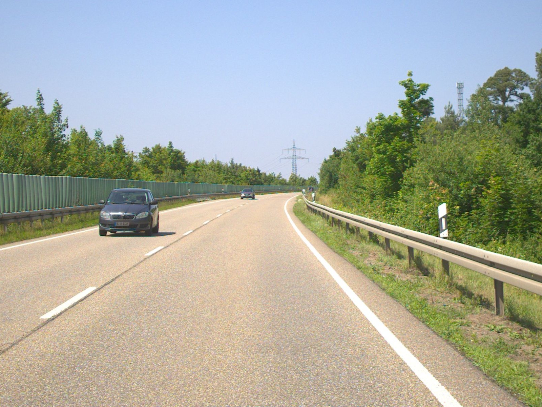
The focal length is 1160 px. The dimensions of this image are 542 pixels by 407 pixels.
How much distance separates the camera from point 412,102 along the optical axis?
52251 millimetres

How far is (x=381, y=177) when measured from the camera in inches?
2545

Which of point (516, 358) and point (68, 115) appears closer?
point (516, 358)

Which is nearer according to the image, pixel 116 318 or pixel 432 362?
pixel 432 362

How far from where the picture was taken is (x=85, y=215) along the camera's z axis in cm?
4890

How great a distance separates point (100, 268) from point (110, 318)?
802 cm

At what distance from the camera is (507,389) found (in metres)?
9.13

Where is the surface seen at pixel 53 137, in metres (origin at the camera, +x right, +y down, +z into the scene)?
(-11.04, -3.33, 58.85)

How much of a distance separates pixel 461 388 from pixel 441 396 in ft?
1.69

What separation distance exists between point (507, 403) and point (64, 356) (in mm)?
4062

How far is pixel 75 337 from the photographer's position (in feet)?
38.2

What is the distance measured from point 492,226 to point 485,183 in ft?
10.6

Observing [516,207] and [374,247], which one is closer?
[374,247]

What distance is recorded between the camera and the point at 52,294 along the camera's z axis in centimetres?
1624

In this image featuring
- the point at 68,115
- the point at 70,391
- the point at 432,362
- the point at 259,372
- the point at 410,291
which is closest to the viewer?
the point at 70,391

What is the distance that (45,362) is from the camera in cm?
1005

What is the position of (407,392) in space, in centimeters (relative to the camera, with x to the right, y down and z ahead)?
(102, 140, 870)

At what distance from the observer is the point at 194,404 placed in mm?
8223

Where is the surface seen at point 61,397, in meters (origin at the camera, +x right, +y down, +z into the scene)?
(-1.53, 1.40, 8.47)

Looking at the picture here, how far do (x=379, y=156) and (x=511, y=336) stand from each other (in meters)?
52.3

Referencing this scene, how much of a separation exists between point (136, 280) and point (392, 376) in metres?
9.63

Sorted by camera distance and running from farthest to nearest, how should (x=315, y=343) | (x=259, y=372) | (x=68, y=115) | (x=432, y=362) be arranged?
(x=68, y=115) > (x=315, y=343) > (x=432, y=362) > (x=259, y=372)

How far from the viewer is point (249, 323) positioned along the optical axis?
13.0 meters
